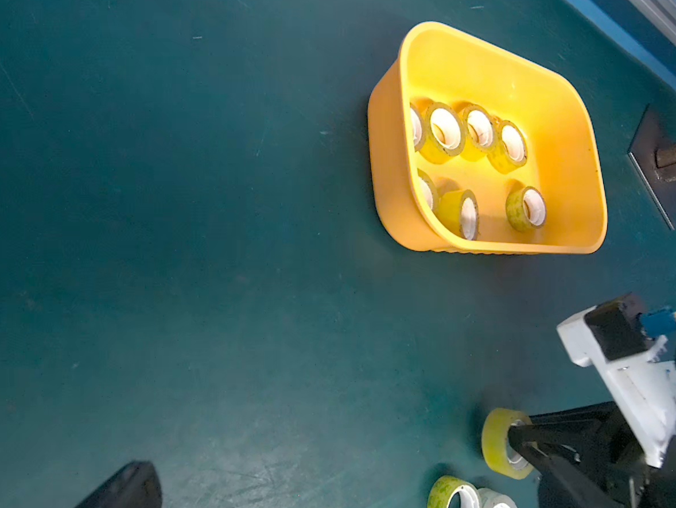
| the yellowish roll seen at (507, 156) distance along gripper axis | 304 millimetres. |
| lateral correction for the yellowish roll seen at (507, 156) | Right. |
